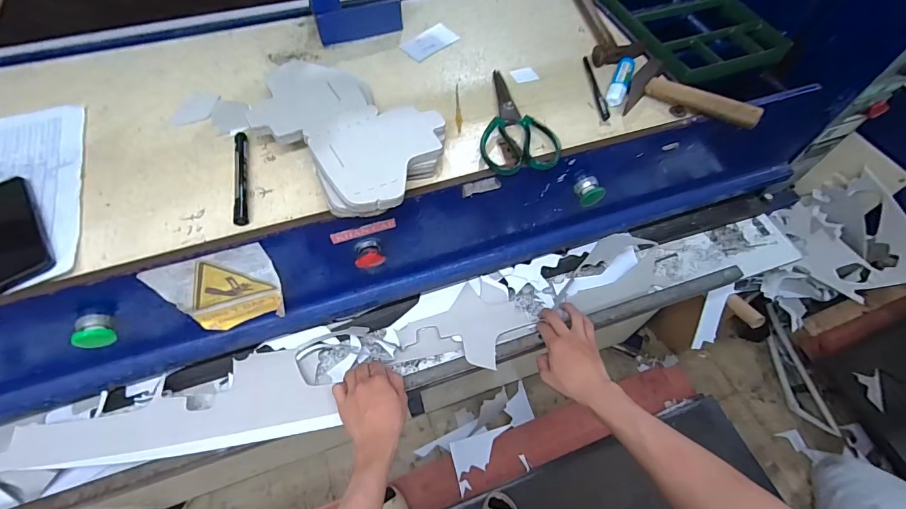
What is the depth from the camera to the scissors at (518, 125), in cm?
55.6
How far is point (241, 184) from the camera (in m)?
0.494
